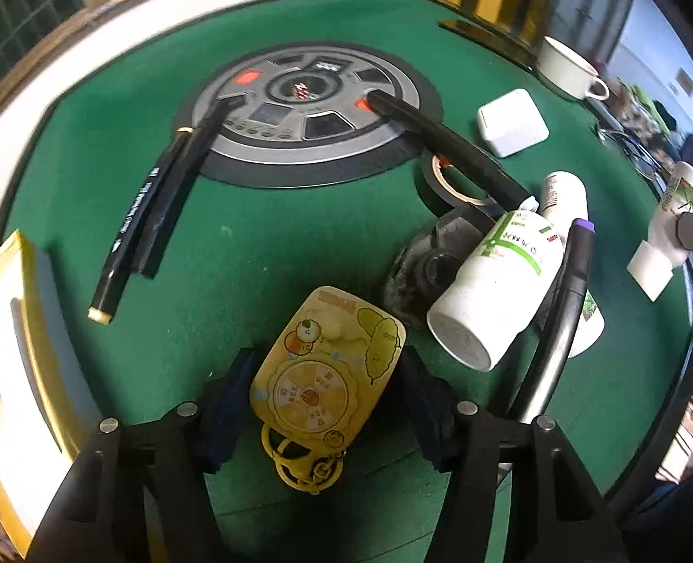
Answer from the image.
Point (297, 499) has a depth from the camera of 98 millimetres.
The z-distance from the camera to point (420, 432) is 82 millimetres.
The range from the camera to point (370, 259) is 139 millimetres.
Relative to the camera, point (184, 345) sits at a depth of 120 millimetres.
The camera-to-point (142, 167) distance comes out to 161 millimetres.
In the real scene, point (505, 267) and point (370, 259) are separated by 72 millimetres, point to point.
